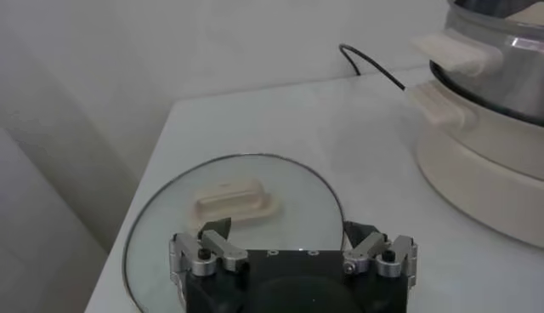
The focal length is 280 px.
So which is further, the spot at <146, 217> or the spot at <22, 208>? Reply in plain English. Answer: Farther: the spot at <22, 208>
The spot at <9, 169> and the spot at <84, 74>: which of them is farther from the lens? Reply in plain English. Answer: The more distant is the spot at <84, 74>.
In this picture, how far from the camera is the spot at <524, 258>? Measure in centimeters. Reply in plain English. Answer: Roughly 28.1 centimetres from the viewpoint.
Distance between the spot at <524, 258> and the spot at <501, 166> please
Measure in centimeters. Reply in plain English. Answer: About 10.0 centimetres apart.
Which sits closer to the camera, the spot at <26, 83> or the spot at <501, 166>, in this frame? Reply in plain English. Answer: That's the spot at <501, 166>.
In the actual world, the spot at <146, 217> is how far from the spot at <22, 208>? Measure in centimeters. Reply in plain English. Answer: 31.2 centimetres
